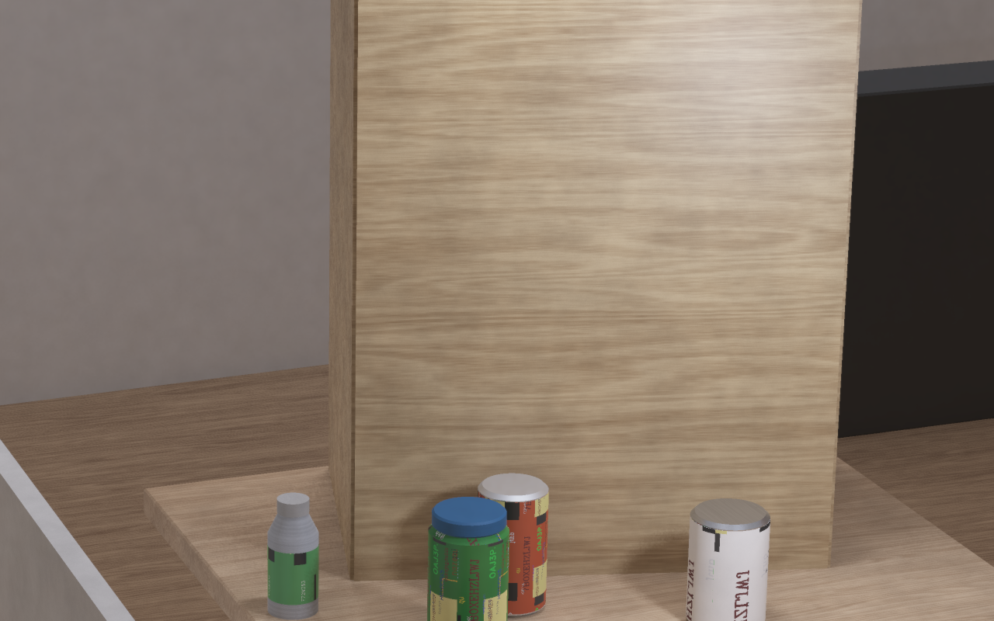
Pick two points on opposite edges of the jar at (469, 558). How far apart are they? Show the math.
Physical span: about 7.2 cm
Edge pixels: (428, 558), (508, 558)
Apparent span = 508 - 428 = 80 px
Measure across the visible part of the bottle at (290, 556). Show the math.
Physical span: about 4.7 cm
Edge pixels: (267, 556), (318, 556)
Apparent span = 318 - 267 = 51 px
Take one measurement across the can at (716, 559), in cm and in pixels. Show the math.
Physical span: about 7.3 cm
Edge pixels: (688, 558), (767, 562)
Apparent span = sqrt((767 - 688)^2 + (562 - 558)^2) = 79 px
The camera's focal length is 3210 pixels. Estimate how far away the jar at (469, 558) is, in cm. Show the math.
Distance = focal length * physical span / apparent span = 3210 * 7.2 / 80 = 288.9 cm
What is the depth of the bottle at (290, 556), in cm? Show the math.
Distance = focal length * physical span / apparent span = 3210 * 4.7 / 51 = 295.8 cm
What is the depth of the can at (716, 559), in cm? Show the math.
Distance = focal length * physical span / apparent span = 3210 * 7.3 / 79 = 296.6 cm
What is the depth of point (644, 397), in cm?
304.2
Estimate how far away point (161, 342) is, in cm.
568.9
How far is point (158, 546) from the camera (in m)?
5.00
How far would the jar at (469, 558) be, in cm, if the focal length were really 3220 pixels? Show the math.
Distance = focal length * physical span / apparent span = 3220 * 7.2 / 80 = 289.8 cm
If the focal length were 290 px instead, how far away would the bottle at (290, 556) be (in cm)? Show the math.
Distance = focal length * physical span / apparent span = 290 * 4.7 / 51 = 26.7 cm
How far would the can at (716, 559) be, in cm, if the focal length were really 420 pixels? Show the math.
Distance = focal length * physical span / apparent span = 420 * 7.3 / 79 = 38.8 cm
